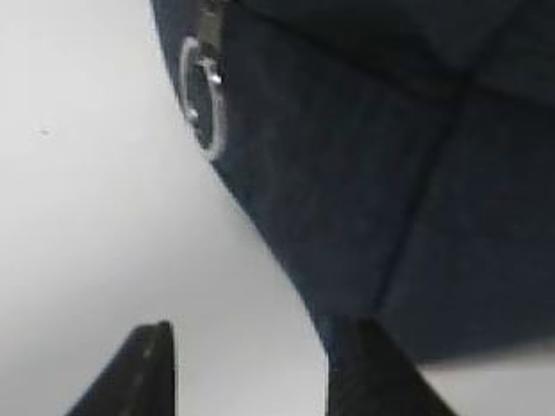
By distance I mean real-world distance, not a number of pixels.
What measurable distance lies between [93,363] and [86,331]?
10 mm

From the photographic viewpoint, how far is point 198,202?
26.8 cm

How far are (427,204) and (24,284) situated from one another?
126mm

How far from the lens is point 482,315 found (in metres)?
0.21

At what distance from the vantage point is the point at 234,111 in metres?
0.21

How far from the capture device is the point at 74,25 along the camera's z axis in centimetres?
30.9

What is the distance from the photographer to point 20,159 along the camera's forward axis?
275 millimetres

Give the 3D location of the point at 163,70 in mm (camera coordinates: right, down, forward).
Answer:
(-39, -47, 298)

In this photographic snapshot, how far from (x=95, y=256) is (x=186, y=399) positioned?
0.05 meters

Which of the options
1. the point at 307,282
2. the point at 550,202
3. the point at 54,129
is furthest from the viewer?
the point at 54,129

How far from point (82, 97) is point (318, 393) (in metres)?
0.13

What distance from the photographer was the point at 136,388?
95 millimetres

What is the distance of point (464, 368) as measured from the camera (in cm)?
24.1

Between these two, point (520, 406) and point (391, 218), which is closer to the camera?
point (391, 218)

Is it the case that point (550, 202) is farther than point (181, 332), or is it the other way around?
point (181, 332)

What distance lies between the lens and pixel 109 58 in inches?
11.84

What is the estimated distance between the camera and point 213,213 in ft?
0.87

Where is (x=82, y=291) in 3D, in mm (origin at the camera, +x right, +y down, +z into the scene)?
(-56, 24, 249)

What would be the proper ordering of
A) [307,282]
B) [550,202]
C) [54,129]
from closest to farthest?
[550,202], [307,282], [54,129]

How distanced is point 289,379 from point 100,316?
0.06m

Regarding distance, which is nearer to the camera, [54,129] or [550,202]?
[550,202]

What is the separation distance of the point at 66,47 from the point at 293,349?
0.14m

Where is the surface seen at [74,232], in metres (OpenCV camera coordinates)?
(-0.061, 0.007, 0.260)
